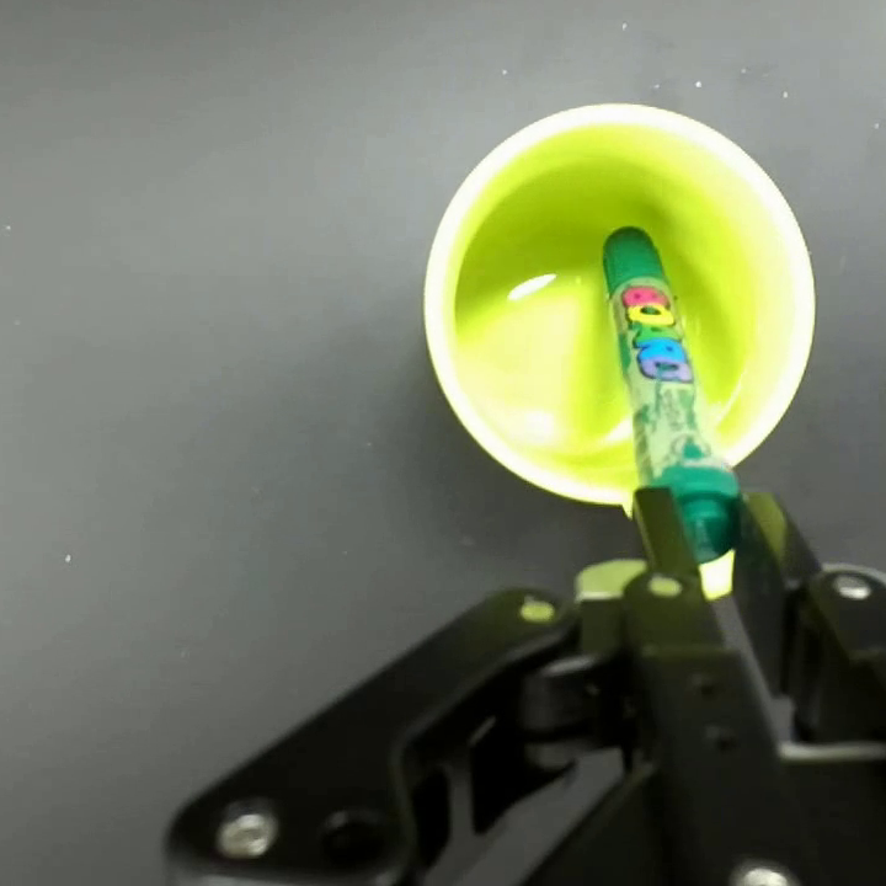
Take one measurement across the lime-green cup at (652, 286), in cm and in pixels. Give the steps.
True size ≈ 8.5 cm
Opposite edges: (435, 370), (799, 230)
Size in the image = √((799 − 435)² + (370 − 230)²) = 390 px
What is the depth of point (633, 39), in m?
0.289
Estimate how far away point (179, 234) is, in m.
0.277
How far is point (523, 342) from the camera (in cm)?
28.6
